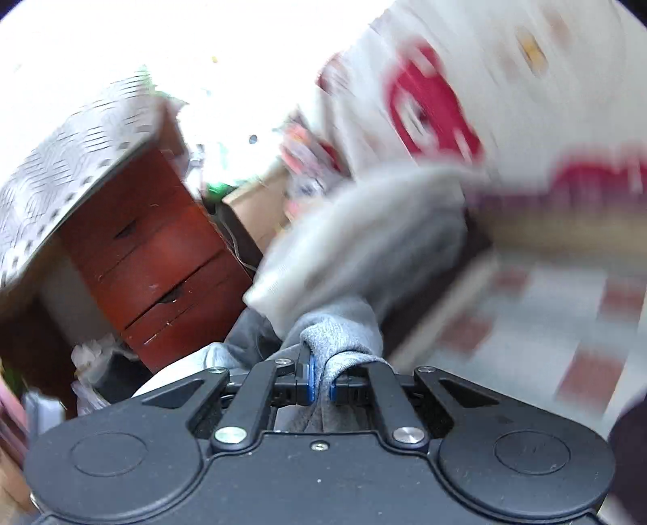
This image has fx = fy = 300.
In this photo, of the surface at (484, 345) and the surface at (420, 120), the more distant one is the surface at (420, 120).
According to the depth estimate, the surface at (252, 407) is 6.6 cm from the camera.
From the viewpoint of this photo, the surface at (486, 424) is 5.3 cm away.
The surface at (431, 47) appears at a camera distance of 37.6 cm.
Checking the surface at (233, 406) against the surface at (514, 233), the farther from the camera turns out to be the surface at (514, 233).
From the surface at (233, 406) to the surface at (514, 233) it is 55.9 cm.
